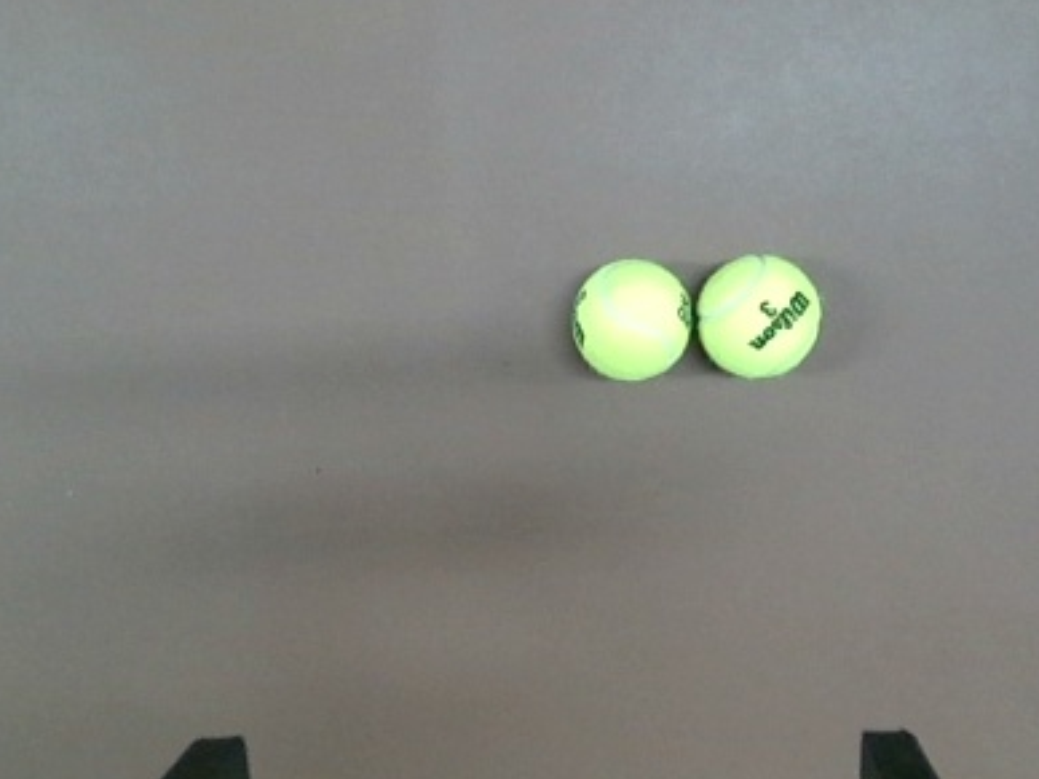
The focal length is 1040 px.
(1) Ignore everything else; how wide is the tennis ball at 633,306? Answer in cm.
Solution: Probably around 6.3 cm.
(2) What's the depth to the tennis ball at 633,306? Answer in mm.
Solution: Around 558 mm.
